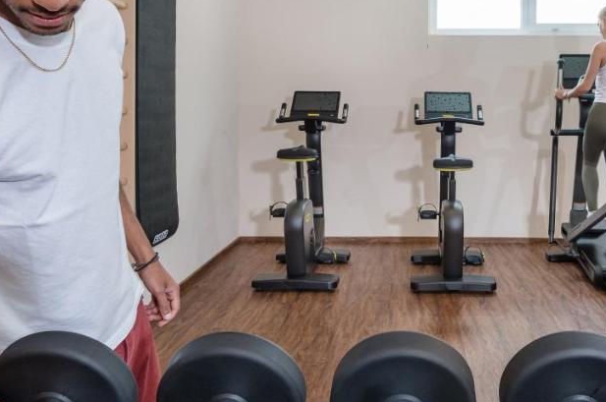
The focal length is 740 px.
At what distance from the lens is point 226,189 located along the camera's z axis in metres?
5.24

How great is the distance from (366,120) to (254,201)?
3.41ft

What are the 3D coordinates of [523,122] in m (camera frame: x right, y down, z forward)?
(1.63, -0.58, 5.27)

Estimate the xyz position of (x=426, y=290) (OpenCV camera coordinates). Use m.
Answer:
(0.68, 0.49, 4.03)

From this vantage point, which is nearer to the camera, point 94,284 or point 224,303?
point 94,284

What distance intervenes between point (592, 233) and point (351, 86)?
205 cm

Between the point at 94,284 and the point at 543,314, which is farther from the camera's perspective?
the point at 543,314

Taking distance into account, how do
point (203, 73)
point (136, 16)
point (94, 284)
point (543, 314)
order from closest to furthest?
point (94, 284) < point (136, 16) < point (543, 314) < point (203, 73)

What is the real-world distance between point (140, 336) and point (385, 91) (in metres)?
4.46

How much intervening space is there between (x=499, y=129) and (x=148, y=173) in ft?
9.79

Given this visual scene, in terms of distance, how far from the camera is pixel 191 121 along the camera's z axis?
14.3ft

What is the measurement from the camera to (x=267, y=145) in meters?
5.57

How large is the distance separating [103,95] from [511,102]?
4.67 m

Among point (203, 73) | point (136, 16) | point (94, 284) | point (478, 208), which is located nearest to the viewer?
point (94, 284)

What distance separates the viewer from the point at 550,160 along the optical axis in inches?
206

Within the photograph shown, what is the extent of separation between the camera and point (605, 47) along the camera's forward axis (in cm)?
402

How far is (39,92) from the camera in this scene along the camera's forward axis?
90cm

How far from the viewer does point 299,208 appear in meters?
4.19

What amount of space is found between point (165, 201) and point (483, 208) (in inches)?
107

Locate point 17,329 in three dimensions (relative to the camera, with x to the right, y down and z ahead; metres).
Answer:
(-0.35, 0.16, 0.98)

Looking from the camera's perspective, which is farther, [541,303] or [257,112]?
[257,112]

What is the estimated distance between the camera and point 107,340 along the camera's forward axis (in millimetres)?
1056

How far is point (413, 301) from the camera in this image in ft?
12.8
